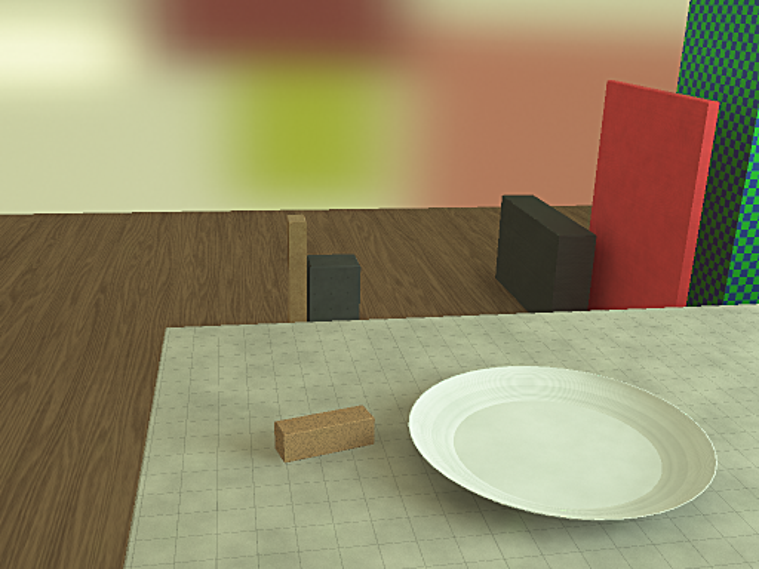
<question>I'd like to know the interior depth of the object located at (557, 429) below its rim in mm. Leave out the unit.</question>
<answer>19</answer>
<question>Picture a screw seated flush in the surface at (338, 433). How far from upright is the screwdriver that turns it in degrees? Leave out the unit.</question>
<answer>89</answer>
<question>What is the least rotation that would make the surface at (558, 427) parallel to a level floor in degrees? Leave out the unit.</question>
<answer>0</answer>
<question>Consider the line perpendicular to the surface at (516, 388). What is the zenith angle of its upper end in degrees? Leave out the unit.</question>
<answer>21</answer>
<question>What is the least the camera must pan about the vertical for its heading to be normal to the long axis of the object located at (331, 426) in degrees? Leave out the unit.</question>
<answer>25</answer>
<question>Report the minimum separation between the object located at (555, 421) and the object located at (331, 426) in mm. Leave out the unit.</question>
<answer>31</answer>
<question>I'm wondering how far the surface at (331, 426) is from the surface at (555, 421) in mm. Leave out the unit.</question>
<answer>223</answer>
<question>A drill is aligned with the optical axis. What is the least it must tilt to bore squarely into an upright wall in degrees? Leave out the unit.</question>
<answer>19</answer>
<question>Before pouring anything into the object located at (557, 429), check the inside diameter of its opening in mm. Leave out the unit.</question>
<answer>267</answer>
